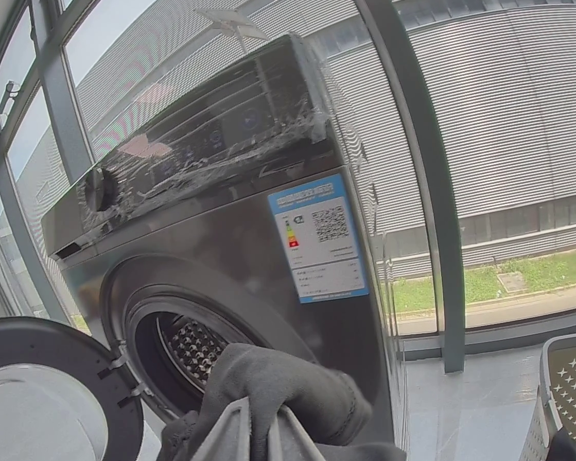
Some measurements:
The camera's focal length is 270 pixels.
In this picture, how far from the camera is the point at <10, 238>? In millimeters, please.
2023 millimetres

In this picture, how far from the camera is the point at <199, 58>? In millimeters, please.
882 millimetres

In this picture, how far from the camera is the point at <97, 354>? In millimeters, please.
387 millimetres

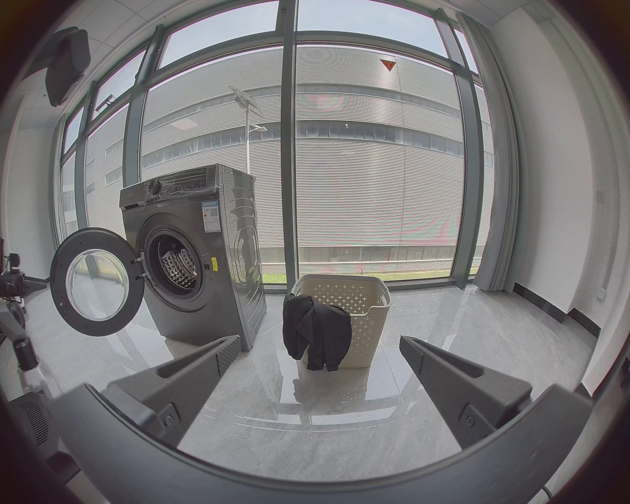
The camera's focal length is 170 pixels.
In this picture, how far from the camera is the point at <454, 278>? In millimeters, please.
1313 millimetres

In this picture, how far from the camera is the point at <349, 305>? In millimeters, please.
821 millimetres

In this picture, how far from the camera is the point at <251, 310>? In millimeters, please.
794 millimetres

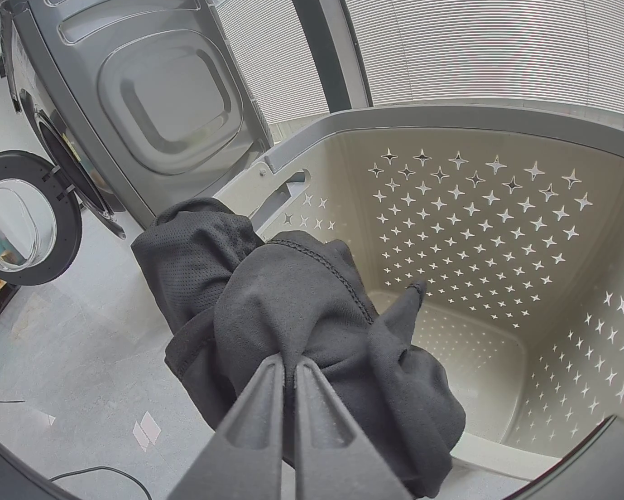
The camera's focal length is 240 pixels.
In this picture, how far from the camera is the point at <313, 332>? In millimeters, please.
92 millimetres

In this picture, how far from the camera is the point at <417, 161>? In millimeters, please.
251 millimetres

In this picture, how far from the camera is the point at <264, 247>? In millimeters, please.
117 millimetres

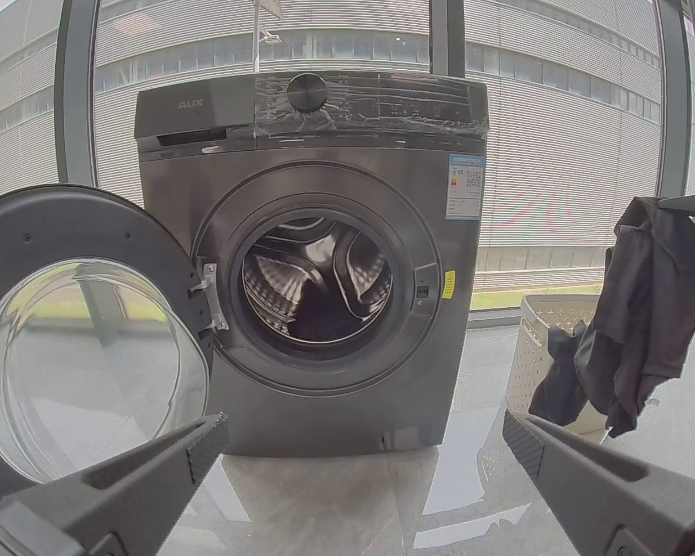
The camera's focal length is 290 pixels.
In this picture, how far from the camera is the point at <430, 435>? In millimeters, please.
665 millimetres

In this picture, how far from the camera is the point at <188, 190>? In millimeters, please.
430 millimetres

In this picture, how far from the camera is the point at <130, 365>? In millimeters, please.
335 millimetres

